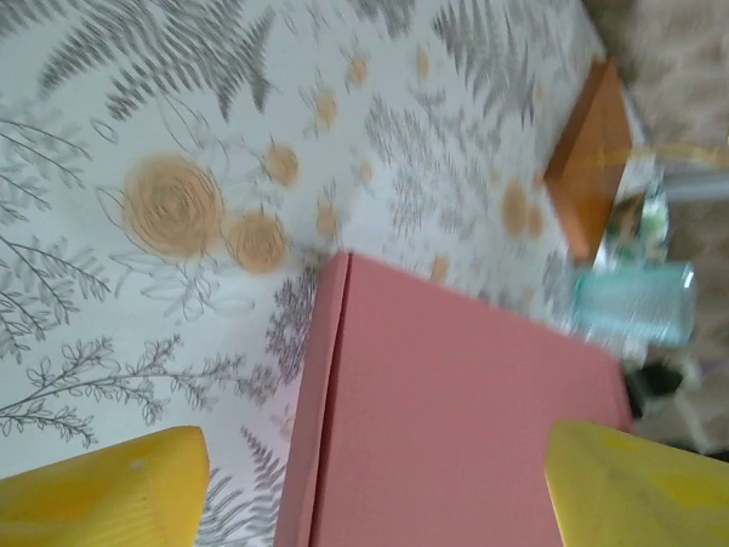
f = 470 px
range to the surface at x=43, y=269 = 157 millimeters
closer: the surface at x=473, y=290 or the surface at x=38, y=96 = The surface at x=38, y=96
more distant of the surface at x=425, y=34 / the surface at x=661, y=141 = The surface at x=661, y=141
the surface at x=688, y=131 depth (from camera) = 693 millimeters
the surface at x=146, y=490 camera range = 71 millimeters
